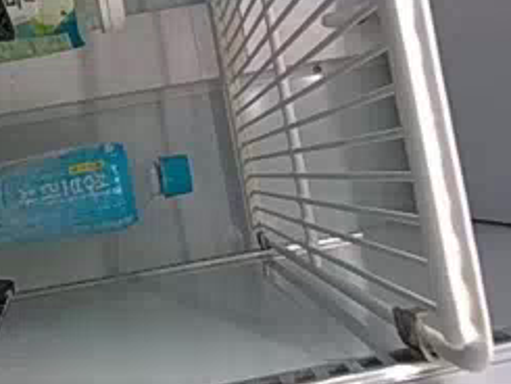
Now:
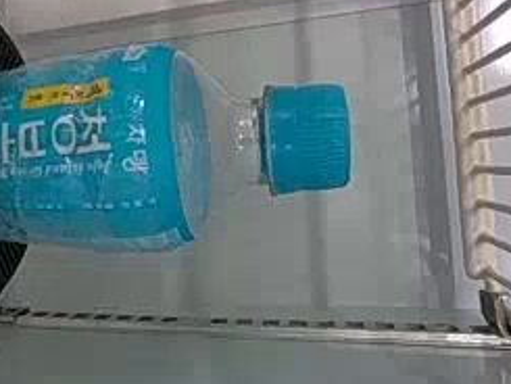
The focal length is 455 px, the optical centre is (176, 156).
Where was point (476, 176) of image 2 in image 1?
[250, 179]
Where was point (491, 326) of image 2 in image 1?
[261, 248]
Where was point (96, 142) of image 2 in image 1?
[102, 184]
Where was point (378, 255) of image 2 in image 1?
[211, 224]
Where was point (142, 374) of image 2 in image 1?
[106, 297]
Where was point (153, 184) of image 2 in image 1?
[126, 198]
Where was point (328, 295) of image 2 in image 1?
[189, 249]
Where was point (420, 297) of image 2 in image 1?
[232, 242]
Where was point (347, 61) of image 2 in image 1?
[185, 124]
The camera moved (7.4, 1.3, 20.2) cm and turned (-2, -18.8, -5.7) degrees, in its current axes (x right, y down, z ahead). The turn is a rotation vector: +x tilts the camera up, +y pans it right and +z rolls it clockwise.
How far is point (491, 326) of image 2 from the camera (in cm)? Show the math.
Same point in image 1: (261, 248)
Lens distortion: small
Without the rotation = (261, 248) rotated by (2, 18.8, 5.7) degrees = (420, 259)
Disparity in x = 420 - 491 = -71 px
Pixels from centre = 420 - 176 = 244 px
Depth = (focal length · move right - pixels from centre · move ahead) / disparity = (455 · 7.4 - 244 · 20.2) / (-71) = (3367 - 4928.8) / (-71) = -1561.8 / (-71) = 22.0 cm
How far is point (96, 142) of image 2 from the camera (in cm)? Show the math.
Same point in image 1: (102, 184)
Lens distortion: small
Without the rotation = (102, 184) rotated by (2, 18.8, 5.7) degrees = (251, 168)
Disparity in x = 251 - 96 = 155 px
Pixels from centre = 251 - 176 = 75 px
Depth = (focal length · move right - pixels from centre · move ahead) / disparity = (455 · 7.4 - 75 · 20.2) / 155 = (3367 - 1515) / 155 = 1852 / 155 = 11.9 cm
